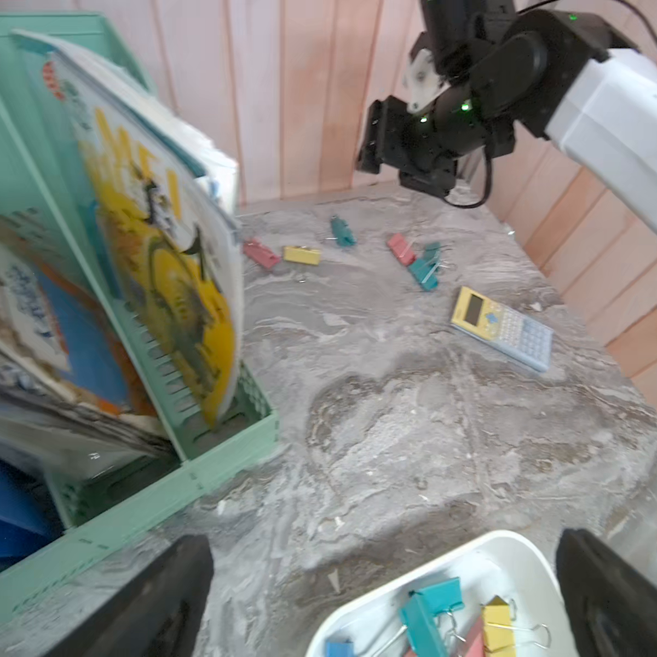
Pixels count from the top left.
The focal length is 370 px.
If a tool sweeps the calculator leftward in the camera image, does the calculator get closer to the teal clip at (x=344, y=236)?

yes

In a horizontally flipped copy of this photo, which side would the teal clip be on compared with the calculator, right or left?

right

